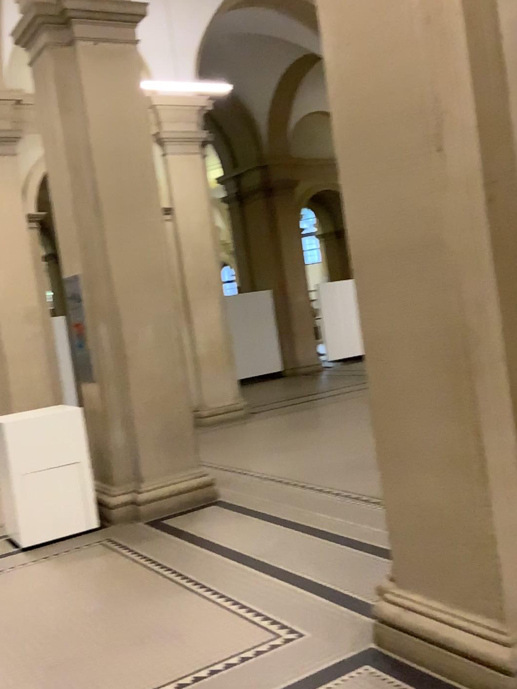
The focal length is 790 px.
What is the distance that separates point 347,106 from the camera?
3281mm

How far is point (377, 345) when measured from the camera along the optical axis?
11.1 ft

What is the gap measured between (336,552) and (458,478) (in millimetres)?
1891

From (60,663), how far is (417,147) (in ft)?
9.59

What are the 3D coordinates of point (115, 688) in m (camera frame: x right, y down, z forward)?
(-0.63, 1.52, 3.52)

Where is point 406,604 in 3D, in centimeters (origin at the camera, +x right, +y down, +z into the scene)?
(63, 111, 335)

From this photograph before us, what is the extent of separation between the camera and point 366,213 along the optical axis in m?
3.30

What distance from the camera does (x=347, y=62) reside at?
128 inches

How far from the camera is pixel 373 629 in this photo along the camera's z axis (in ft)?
12.0

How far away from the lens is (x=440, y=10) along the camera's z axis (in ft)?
9.55

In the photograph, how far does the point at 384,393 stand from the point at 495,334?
62 cm

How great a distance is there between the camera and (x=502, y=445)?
2969 mm

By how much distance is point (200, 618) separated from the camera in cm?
416

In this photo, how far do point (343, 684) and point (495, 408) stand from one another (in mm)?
1290

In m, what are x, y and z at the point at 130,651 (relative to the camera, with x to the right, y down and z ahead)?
(-0.62, 1.50, 3.88)

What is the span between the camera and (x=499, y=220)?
2.93 meters
